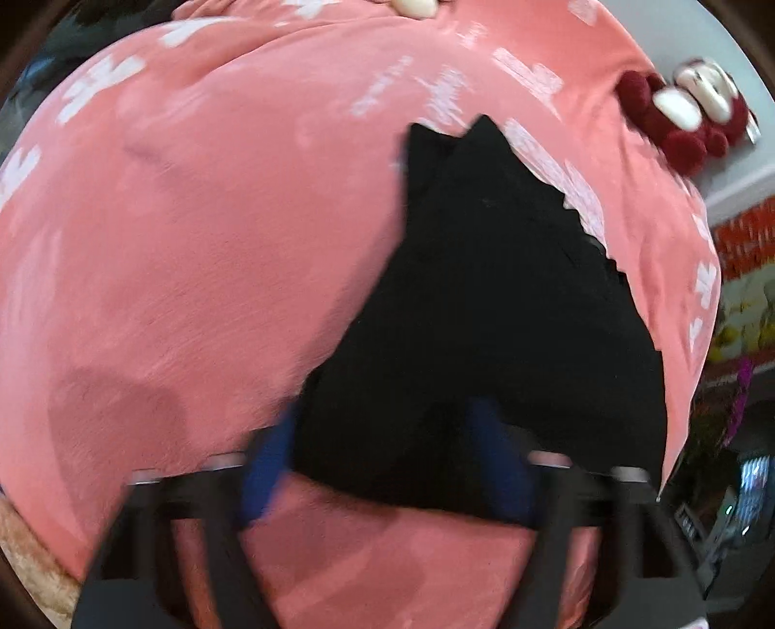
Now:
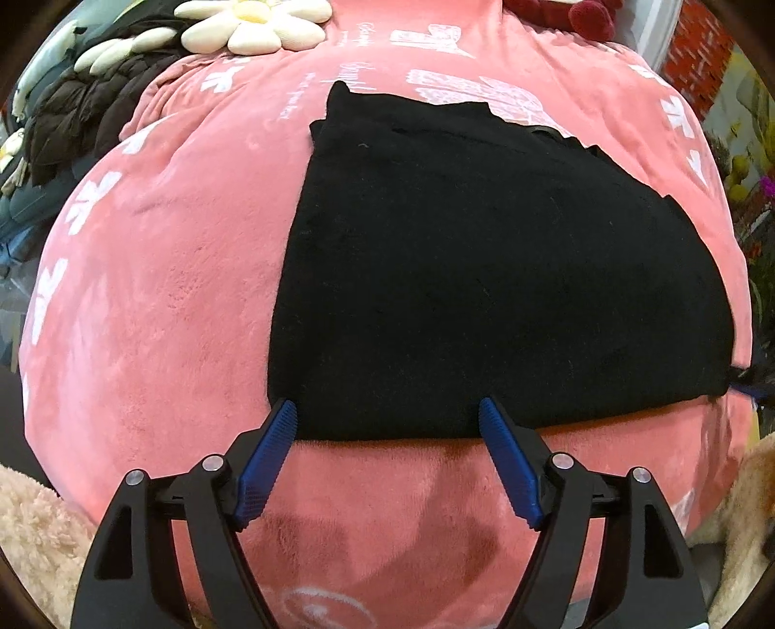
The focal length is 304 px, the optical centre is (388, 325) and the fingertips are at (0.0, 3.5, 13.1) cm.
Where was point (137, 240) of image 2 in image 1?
[109, 202]
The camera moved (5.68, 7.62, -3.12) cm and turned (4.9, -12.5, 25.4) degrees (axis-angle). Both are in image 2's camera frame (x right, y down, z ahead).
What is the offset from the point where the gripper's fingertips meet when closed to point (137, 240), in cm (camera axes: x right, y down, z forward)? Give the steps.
Match in image 1: (109, 202)
Lens distortion: too large to triangulate
Depth ≈ 16.2 cm
Right of the camera ≈ -18.9 cm
Down from the camera ≈ -6.4 cm
Offset = (right, down, depth) − fingertips = (-18.9, -6.4, 16.2) − (0.0, 3.5, 13.1) = (-18.9, -9.9, 3.1) cm
Between the fingers? no
